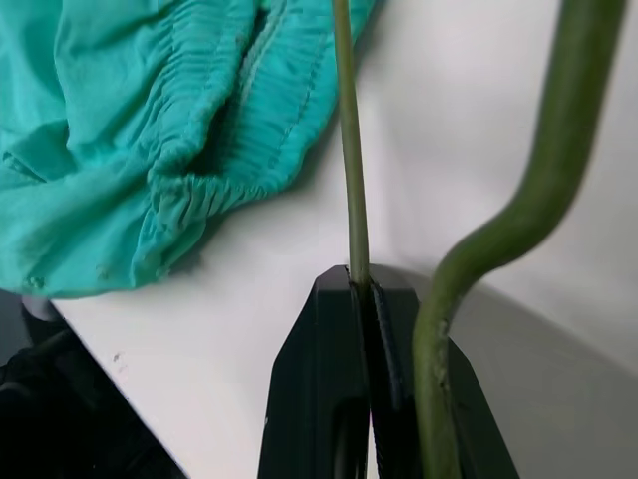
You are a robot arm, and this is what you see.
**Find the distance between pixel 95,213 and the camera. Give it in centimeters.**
13.1 centimeters.

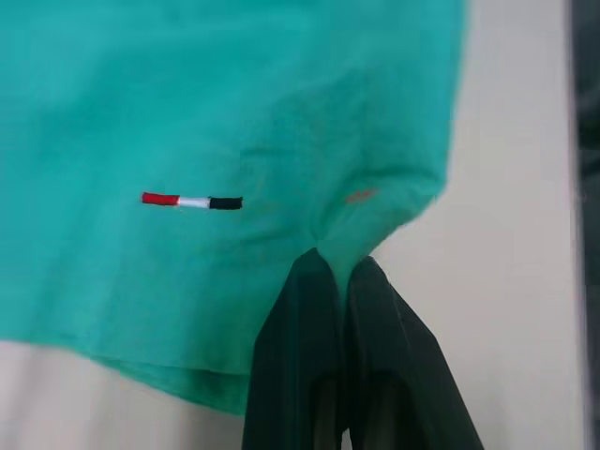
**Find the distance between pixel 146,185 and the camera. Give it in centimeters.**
11.8 centimeters.

